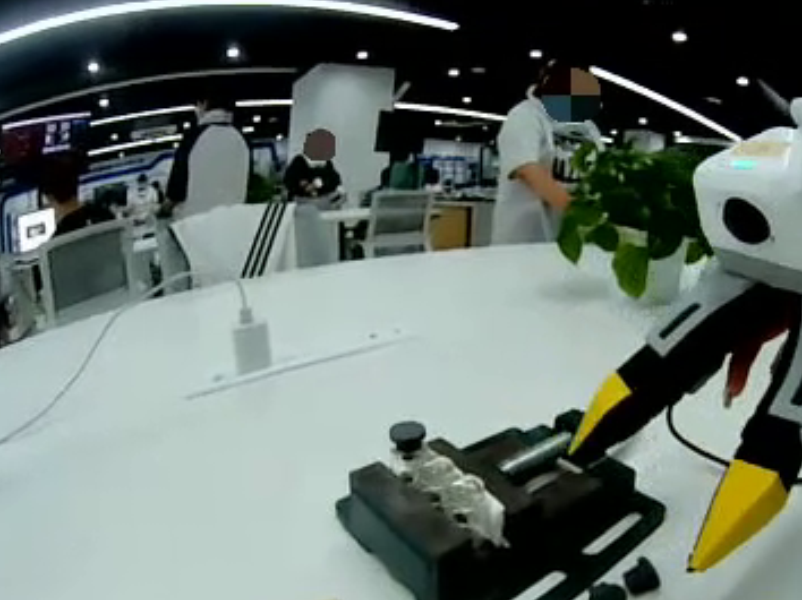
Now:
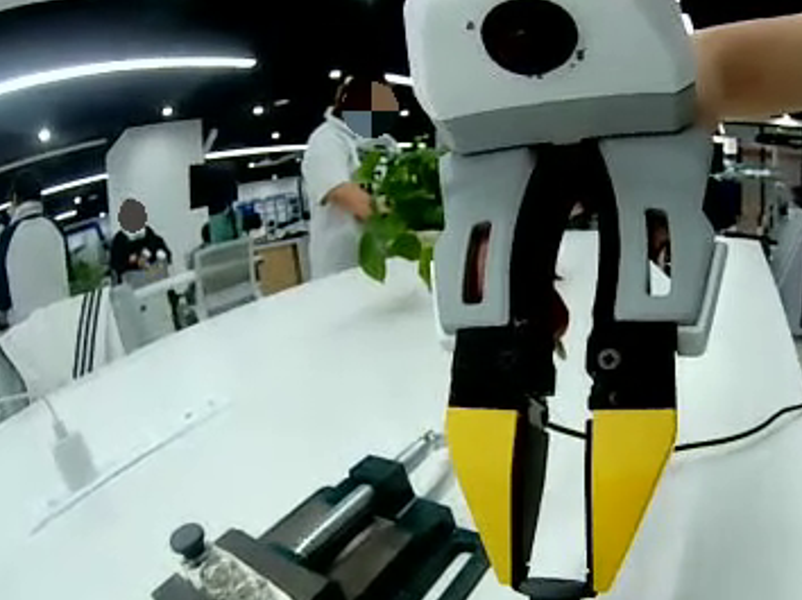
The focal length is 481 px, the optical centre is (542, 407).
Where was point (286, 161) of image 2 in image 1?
[473, 127]
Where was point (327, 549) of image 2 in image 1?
[523, 476]
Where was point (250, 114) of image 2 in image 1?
[445, 74]
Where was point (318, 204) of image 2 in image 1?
[506, 177]
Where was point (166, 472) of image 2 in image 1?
[346, 379]
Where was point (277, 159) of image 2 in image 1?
[465, 123]
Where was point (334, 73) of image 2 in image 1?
[535, 52]
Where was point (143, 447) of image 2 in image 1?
[322, 353]
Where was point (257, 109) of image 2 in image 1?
[452, 71]
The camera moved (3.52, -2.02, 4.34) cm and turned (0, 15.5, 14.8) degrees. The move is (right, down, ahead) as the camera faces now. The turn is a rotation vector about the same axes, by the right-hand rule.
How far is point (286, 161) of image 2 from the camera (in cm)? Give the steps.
In image 1: (473, 127)
Lens distortion: too large to triangulate
Estimated depth ≈ 483.3 cm
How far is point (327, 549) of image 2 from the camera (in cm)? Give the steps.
In image 1: (523, 476)
Lens distortion: too large to triangulate
Estimated depth ≈ 20.8 cm
